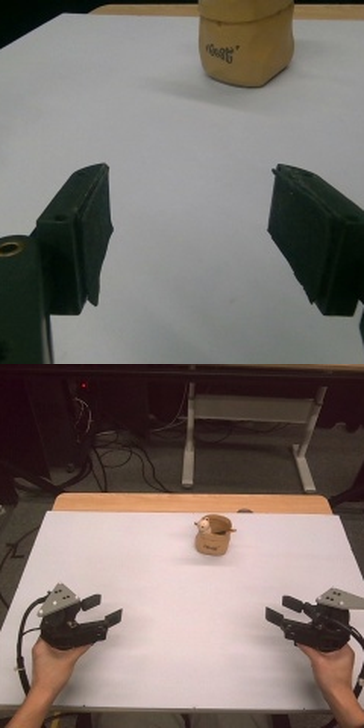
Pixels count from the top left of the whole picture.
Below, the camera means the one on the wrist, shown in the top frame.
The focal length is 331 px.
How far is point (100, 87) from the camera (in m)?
0.368
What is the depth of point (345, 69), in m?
0.282
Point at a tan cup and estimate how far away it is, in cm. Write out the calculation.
Position in the image: (246, 46)
Edges: (199, 43), (293, 43)
Size in pixels = 293 - 199 = 94 px
Physical size ~ 8.0 cm
Depth = focal length * physical size / size in pixels = 331 * 8.0 / 94 = 28.2 cm
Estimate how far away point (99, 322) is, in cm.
17.3
